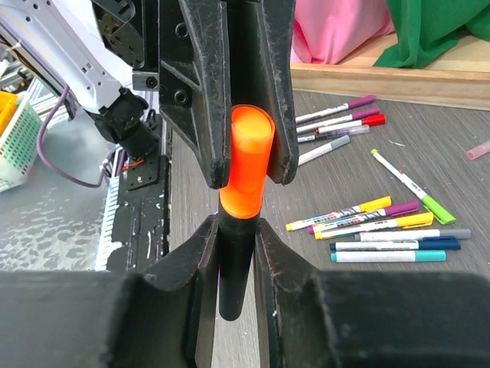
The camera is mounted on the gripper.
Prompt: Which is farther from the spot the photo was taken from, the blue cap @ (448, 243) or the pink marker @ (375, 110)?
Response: The pink marker lies farther out.

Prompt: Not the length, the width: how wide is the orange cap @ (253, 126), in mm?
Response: The orange cap @ (253, 126): about 12mm.

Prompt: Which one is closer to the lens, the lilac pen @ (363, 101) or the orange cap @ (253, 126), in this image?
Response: I'd say the orange cap.

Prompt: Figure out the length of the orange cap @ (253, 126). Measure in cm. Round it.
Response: Maybe 4cm.

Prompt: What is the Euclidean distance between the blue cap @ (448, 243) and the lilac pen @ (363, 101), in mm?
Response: 260mm or so.

